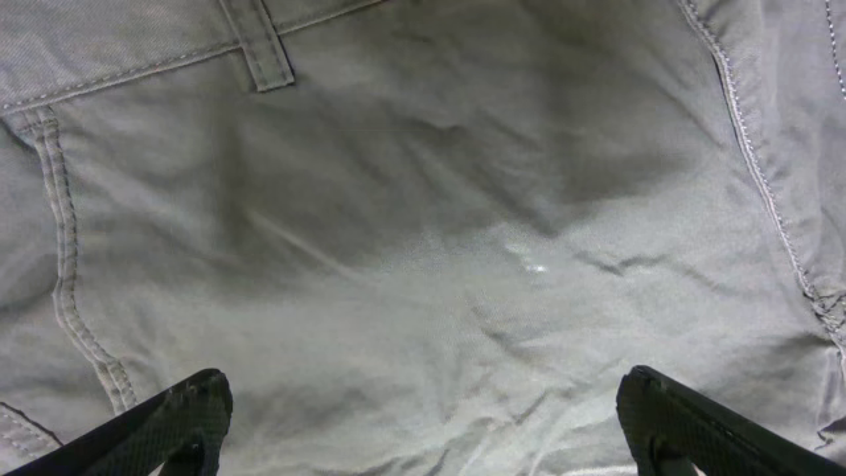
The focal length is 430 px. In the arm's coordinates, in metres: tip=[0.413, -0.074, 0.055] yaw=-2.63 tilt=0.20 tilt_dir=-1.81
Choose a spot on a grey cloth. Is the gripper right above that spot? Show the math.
Grey cloth: at (509, 205)
Spot straight below the gripper: (400, 279)
Error right in the image ≈ 0.039 m
Error up in the image ≈ 0.026 m
Image right, in the arm's axes = (cos(yaw), sin(yaw)) = (cos(-2.63), sin(-2.63)) = (-0.872, -0.490)
Image up, in the arm's axes = (-sin(yaw), cos(yaw)) = (0.490, -0.872)
Move = error right · image right + error up · image up = 0.039 · (-0.872, -0.490) + 0.026 · (0.490, -0.872) = (-0.021, -0.042) m
Goal = tip + move = (0.413, -0.074) + (-0.021, -0.042) = (0.392, -0.116) m
Distance to move = √((-0.021)² + (-0.042)²) = 0.047 m
Lined up (within 0.02 m)? 0.047 ≥ 0.02, so no
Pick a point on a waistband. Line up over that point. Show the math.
Waistband: at (81, 45)
Spot straight below the gripper: (400, 279)
Error right in the image ≈ -0.089 m
Error up in the image ≈ 0.076 m
Image right, in the arm's axes = (cos(yaw), sin(yaw)) = (cos(-2.63), sin(-2.63)) = (-0.872, -0.490)
Image up, in the arm's axes = (-sin(yaw), cos(yaw)) = (0.490, -0.872)
Move = error right · image right + error up · image up = -0.089 · (-0.872, -0.490) + 0.076 · (0.490, -0.872) = (0.115, -0.023) m
Goal = tip + move = (0.413, -0.074) + (0.115, -0.023) = (0.528, -0.097) m
Distance to move = √(0.115² + (-0.023)²) = 0.117 m
Already lined up (within 0.02 m)? 0.117 ≥ 0.02, so no
